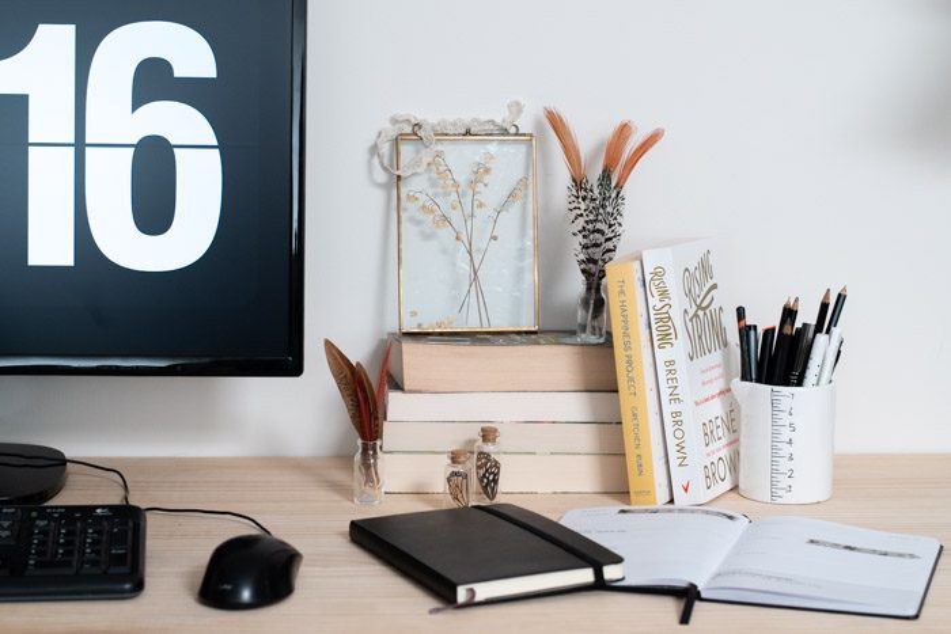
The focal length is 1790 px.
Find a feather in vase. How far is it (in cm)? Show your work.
Location: (601, 196)
Edges: (593, 281), (618, 124)
Size in the image = sqrt((618 - 593)^2 + (281 - 124)^2) = 159 px
Actual size ≈ 14.4 cm
Depth = focal length * actual size / size in the image = 1790 * 14.4 / 159 = 162.1 cm
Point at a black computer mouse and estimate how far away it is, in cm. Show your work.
Location: (249, 573)
Edges: (199, 591), (300, 555)
Size in the image = sqrt((300 - 199)^2 + (591 - 555)^2) = 107 px
Actual size ≈ 7.7 cm
Depth = focal length * actual size / size in the image = 1790 * 7.7 / 107 = 128.8 cm
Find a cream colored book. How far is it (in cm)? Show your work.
Location: (506, 437)
Edges: (383, 435), (620, 437)
Size in the image = sqrt((620 - 383)^2 + (437 - 435)^2) = 237 px
Actual size ≈ 20.3 cm
Depth = focal length * actual size / size in the image = 1790 * 20.3 / 237 = 153.3 cm
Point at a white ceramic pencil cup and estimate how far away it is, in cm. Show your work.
Location: (785, 441)
Edges: (780, 386), (791, 502)
Size in the image = sqrt((791 - 780)^2 + (502 - 386)^2) = 117 px
Actual size ≈ 10.0 cm
Depth = focal length * actual size / size in the image = 1790 * 10.0 / 117 = 153.0 cm
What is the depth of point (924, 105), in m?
1.718
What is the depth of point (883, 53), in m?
1.710
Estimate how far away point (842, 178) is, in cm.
172.1
